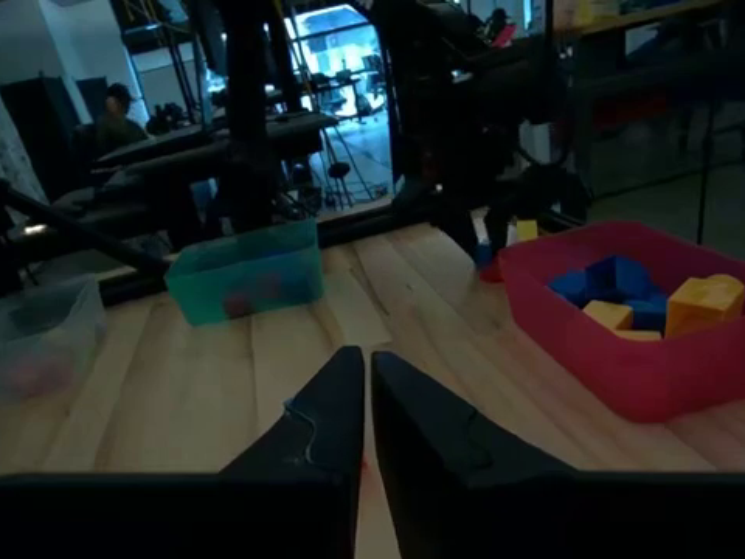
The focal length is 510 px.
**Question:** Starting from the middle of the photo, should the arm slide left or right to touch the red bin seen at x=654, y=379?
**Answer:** right

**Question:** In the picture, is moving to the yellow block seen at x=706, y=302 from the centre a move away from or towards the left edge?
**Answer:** away from

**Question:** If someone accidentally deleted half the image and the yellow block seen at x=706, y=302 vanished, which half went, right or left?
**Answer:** right

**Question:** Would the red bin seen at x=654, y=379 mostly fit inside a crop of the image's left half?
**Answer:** no

